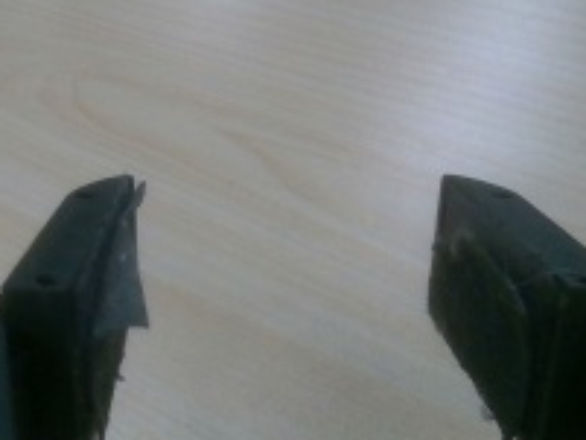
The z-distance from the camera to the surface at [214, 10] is 29.9 cm.
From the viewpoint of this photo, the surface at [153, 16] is 29.0 cm away.
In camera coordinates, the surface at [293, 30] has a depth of 28.9 cm.
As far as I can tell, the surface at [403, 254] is 19.5 cm from the camera.
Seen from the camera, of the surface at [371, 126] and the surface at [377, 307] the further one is the surface at [371, 126].
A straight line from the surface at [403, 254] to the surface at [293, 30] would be 14.0 cm long.
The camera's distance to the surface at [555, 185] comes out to 22.3 cm.
